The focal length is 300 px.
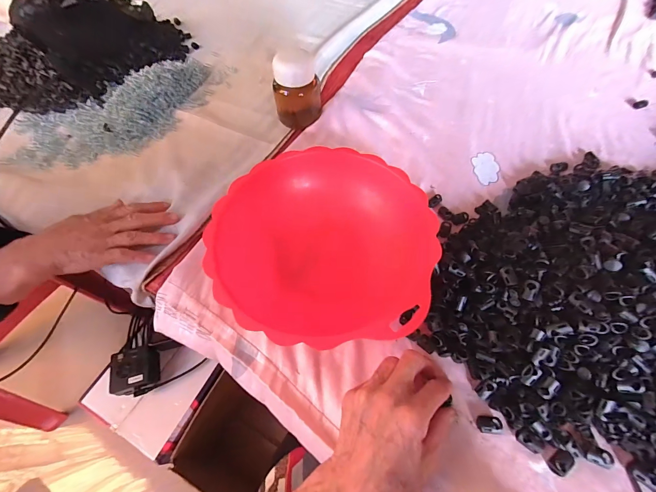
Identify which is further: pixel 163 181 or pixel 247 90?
pixel 247 90

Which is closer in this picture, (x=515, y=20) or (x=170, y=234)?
(x=170, y=234)

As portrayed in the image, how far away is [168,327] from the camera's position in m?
0.364

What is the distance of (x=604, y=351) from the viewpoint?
27.2cm

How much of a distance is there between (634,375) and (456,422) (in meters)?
0.159

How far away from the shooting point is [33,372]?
2.547 feet

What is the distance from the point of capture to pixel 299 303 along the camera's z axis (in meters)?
0.308

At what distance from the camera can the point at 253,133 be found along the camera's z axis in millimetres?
516

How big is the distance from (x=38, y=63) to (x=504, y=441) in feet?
3.040

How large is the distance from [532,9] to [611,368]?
849 mm

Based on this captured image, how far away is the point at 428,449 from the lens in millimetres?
246

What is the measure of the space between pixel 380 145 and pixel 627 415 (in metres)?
0.422

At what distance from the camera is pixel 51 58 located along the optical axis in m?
0.526

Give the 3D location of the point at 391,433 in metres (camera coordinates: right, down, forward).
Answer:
(0.049, 0.142, 0.228)

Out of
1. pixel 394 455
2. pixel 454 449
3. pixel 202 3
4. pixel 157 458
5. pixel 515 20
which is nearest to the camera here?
pixel 394 455

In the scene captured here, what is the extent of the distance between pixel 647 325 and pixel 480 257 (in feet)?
0.479

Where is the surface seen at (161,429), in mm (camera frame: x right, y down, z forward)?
(-321, 355, 581)

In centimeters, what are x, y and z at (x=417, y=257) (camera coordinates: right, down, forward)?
(9.3, 1.2, 31.4)

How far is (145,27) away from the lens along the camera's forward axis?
2.110 feet

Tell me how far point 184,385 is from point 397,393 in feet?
1.756

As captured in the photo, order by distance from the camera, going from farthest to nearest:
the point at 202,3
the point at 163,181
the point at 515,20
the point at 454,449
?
the point at 202,3 > the point at 515,20 > the point at 163,181 > the point at 454,449

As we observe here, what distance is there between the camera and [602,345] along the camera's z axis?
270mm
